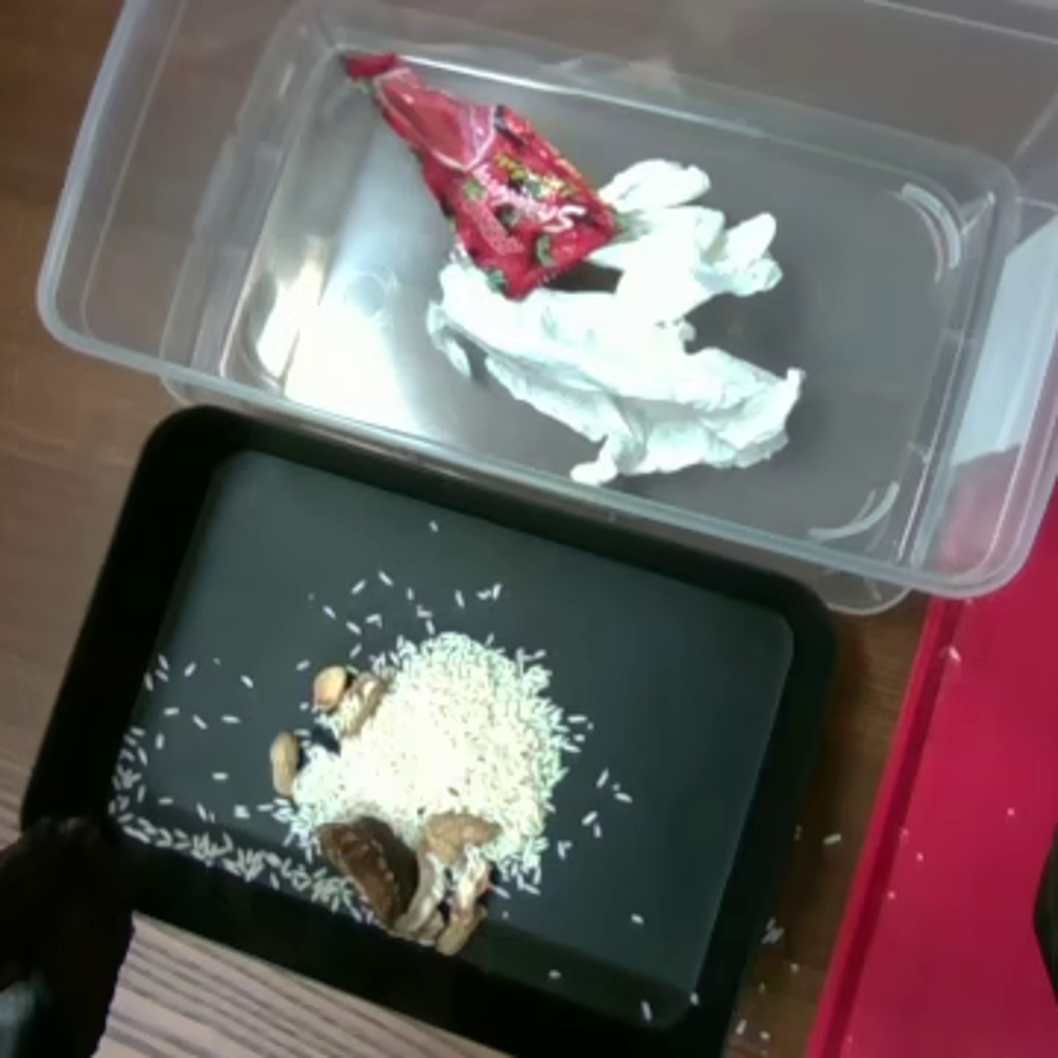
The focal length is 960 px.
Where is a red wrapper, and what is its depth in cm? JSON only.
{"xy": [533, 218], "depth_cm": 36.2}
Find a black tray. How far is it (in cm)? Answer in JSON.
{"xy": [271, 518], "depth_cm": 39.3}
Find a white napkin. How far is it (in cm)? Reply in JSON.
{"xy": [683, 409], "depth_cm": 35.0}
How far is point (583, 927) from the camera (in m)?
0.365
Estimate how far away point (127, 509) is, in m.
0.359
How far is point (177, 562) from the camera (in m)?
0.392
